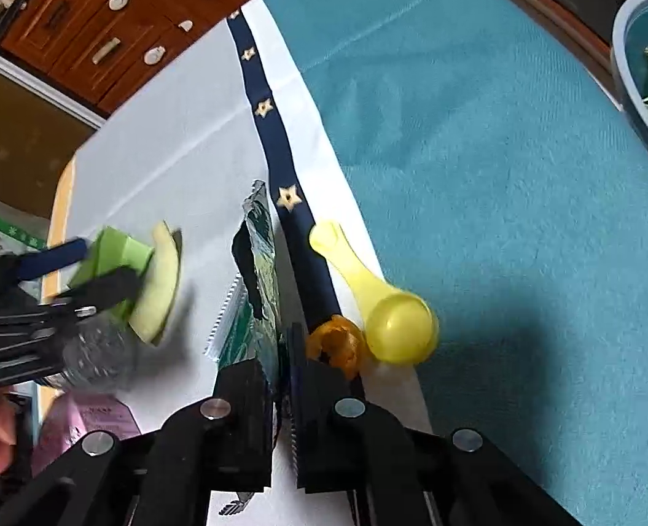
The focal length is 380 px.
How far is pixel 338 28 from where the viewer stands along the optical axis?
0.838ft

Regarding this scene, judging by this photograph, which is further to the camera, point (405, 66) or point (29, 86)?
point (29, 86)

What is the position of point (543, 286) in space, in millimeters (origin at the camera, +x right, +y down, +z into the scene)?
(96, 11, 145)

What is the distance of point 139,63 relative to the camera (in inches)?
39.34

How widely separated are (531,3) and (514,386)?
0.925m

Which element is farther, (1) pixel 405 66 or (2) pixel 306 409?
(1) pixel 405 66

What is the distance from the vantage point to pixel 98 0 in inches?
29.62

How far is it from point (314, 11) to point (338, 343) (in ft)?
0.912

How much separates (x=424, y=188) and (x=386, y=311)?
0.067 metres

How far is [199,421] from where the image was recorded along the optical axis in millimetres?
74

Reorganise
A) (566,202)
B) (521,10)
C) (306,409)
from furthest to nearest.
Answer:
(521,10) > (566,202) > (306,409)

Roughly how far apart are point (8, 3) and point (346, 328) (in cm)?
150.9

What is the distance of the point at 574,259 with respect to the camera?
5.51 inches

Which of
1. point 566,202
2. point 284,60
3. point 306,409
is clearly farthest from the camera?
point 284,60

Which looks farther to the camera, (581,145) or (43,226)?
(43,226)

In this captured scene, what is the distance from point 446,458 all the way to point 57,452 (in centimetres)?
27.7

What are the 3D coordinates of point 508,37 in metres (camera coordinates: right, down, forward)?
(0.117, -0.133, 0.180)

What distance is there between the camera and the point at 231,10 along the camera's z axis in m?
0.948

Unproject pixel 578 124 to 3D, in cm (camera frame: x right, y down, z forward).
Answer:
(13.1, -6.6, 15.0)

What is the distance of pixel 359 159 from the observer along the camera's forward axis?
0.688 ft

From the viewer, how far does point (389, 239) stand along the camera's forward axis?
0.188 m

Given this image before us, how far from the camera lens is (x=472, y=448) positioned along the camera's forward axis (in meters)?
0.069

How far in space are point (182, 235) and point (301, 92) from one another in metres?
0.138
